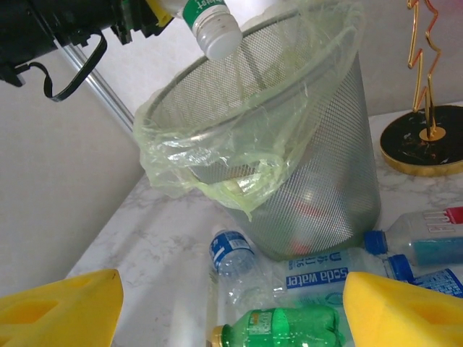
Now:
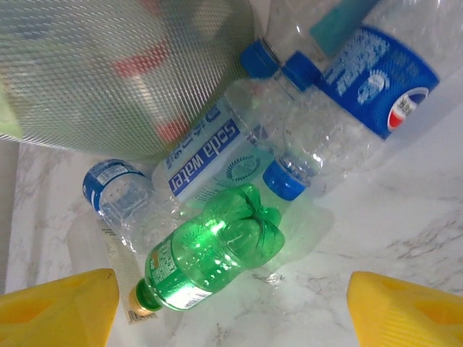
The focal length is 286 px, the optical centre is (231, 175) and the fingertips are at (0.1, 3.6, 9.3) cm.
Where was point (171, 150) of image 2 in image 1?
[295, 259]
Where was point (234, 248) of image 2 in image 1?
[315, 344]
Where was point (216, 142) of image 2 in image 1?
[331, 275]
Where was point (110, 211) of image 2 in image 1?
[229, 267]
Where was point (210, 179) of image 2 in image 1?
[314, 293]
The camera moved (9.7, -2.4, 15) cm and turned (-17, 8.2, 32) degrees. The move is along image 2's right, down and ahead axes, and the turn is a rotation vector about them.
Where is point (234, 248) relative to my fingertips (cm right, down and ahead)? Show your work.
Match in image 1: (315, 344)
Lens distortion: small
With the camera's turn undone = (315, 344) rotated by (17, -8.2, -32) degrees = (313, 195)
Shift in x = 313 - 234 = 79 px
Pixels from centre = 313 - 231 = 82 px
Depth = (focal length * move right - pixels from centre * move ahead) / shift = (286 * 9.7 - 82 * 15) / 79 = (2774.2 - 1230) / 79 = 1544.2 / 79 = 19.5 cm
Right of the camera = (x - centre x) * depth / focal length = (234 - 231) * 19.5 / 286 = 0.2 cm
Down from the camera = (y - centre y) * depth / focal length = (248 - 175) * 19.5 / 286 = 5.0 cm
Offset = (right, down, depth) - fingertips = (0.2, 5.0, 19.5) - (0.1, 3.6, 9.3) = (0.1, 1.4, 10.2) cm
Is that point where the fingertips would close? no
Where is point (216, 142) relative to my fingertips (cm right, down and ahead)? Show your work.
Match in image 1: (331, 275)
Lens distortion: small
With the camera's turn undone = (331, 275) rotated by (17, -8.2, -32) degrees = (299, 137)
Shift in x = 299 - 216 = 83 px
Pixels from centre = 299 - 231 = 68 px
Depth = (focal length * move right - pixels from centre * move ahead) / shift = (286 * 9.7 - 68 * 15) / 83 = (2774.2 - 1020) / 83 = 1754.2 / 83 = 21.1 cm
Right of the camera = (x - centre x) * depth / focal length = (216 - 231) * 21.1 / 286 = -1.1 cm
Down from the camera = (y - centre y) * depth / focal length = (142 - 175) * 21.1 / 286 = -2.4 cm
Offset = (right, down, depth) - fingertips = (-1.1, -2.4, 21.1) - (0.1, 3.6, 9.3) = (-1.2, -6.0, 11.8) cm
Is that point where the fingertips would close? no
